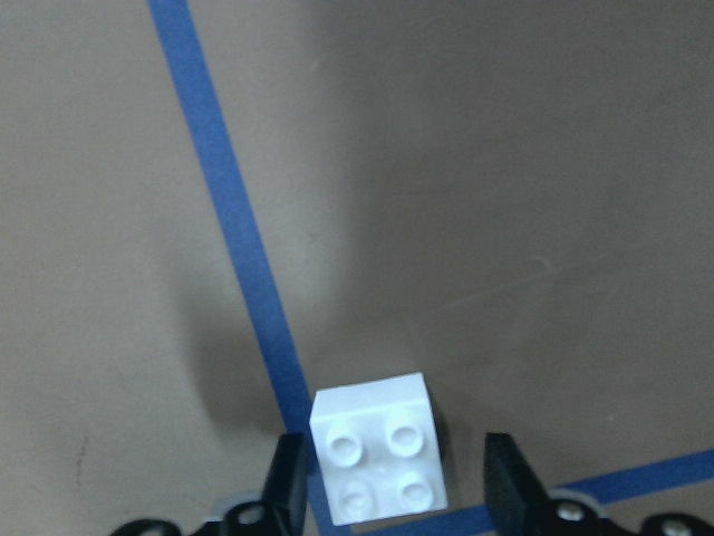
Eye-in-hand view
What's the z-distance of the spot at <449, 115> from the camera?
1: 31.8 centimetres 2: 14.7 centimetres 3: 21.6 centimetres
2
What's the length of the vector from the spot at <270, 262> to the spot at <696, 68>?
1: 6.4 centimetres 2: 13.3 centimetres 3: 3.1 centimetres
2
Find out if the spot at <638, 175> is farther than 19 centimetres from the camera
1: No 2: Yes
1
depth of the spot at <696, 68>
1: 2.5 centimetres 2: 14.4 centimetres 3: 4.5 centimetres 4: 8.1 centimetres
2
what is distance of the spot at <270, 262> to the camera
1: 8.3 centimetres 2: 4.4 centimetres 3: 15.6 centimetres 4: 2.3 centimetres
3
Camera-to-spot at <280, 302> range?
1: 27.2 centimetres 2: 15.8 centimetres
2
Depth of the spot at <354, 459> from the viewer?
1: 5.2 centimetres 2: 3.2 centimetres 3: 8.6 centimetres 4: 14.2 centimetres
4
